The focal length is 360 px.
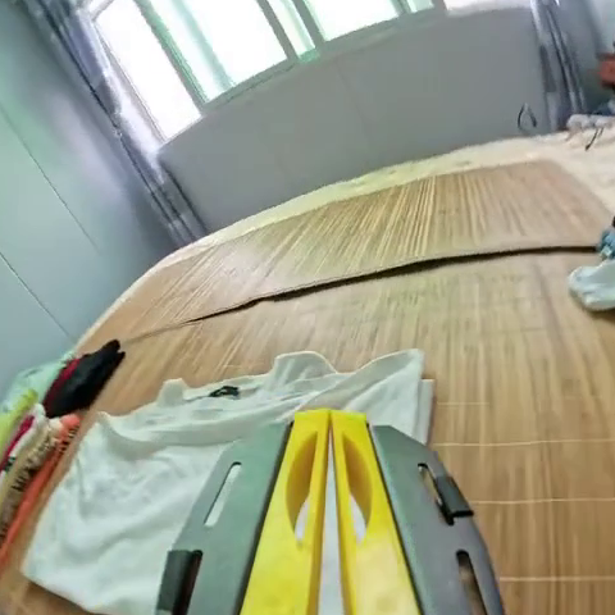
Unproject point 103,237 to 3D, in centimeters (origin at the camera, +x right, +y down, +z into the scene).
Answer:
(-131.0, -53.0, 220.1)

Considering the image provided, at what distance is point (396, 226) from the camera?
863 mm

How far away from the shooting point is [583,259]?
0.49 m

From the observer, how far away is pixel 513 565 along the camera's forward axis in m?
0.19

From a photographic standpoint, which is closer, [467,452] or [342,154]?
[467,452]

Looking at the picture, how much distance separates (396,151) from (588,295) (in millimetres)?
1871

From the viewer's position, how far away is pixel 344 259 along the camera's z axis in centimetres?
80.6

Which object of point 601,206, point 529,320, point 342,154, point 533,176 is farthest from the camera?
point 342,154

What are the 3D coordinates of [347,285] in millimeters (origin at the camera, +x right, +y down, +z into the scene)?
(76, -45, 697)

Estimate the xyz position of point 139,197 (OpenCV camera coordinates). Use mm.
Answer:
(-1196, -851, 2497)

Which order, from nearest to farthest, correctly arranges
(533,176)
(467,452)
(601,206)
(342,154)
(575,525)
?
(575,525), (467,452), (601,206), (533,176), (342,154)

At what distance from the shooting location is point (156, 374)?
29.23 inches

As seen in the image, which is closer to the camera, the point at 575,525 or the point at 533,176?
the point at 575,525

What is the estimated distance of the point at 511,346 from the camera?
40.2 centimetres

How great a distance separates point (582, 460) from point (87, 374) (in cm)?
105.6

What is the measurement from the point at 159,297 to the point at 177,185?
156.6cm

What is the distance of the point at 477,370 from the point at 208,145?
2.40 m

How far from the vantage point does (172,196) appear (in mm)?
2480

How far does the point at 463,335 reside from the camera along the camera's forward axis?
1.494ft

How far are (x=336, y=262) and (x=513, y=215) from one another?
0.40m

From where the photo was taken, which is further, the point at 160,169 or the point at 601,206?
the point at 160,169

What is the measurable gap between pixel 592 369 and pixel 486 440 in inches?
6.22

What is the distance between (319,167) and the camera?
2219 millimetres
